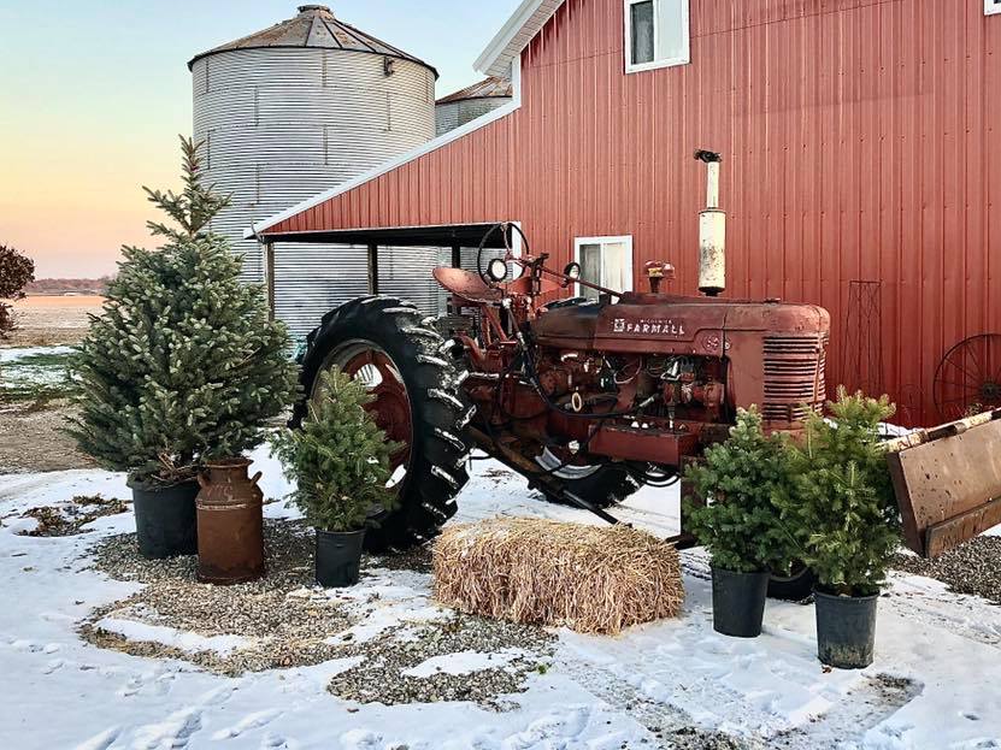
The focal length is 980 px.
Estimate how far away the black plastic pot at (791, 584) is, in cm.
494.9
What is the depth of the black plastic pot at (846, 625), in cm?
400.8
